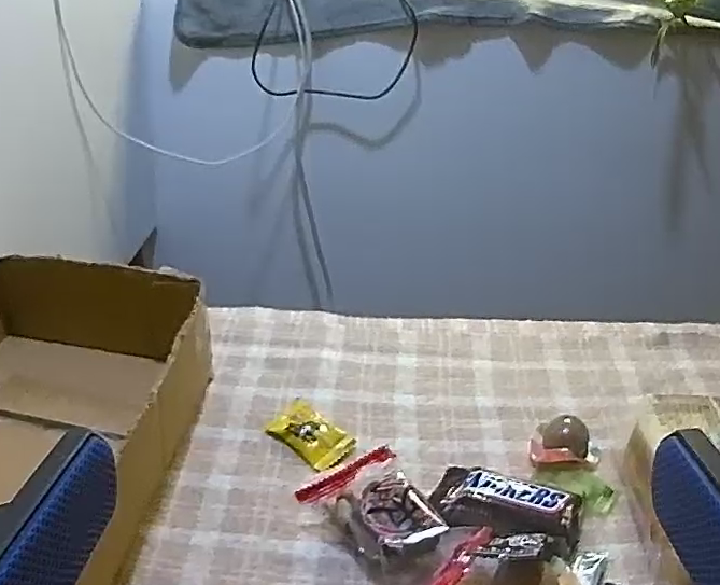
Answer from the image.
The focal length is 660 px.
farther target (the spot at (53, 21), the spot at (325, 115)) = the spot at (325, 115)
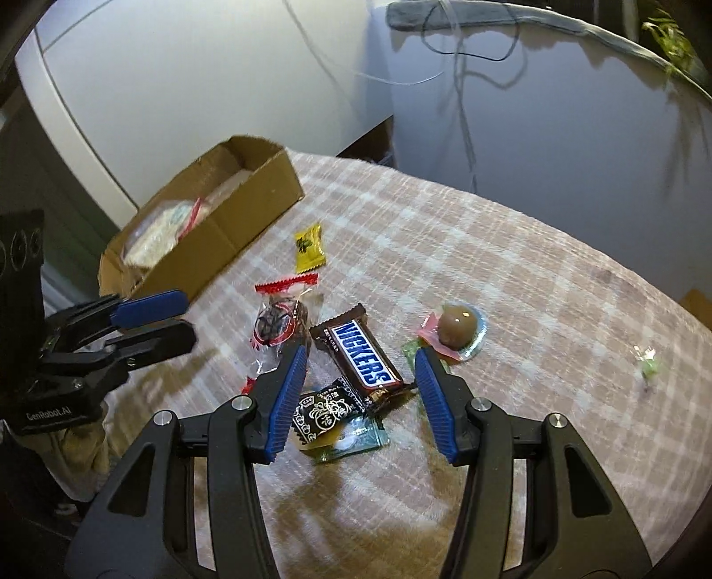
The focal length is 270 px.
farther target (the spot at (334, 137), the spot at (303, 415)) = the spot at (334, 137)
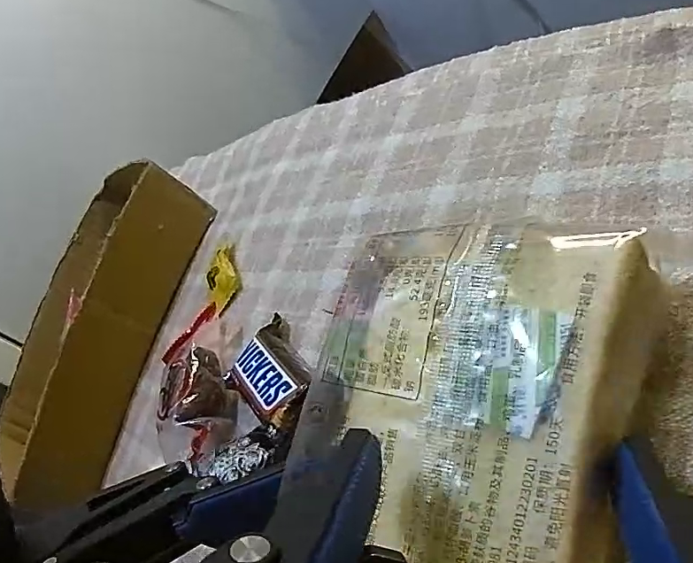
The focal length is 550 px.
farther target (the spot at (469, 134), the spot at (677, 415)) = the spot at (469, 134)
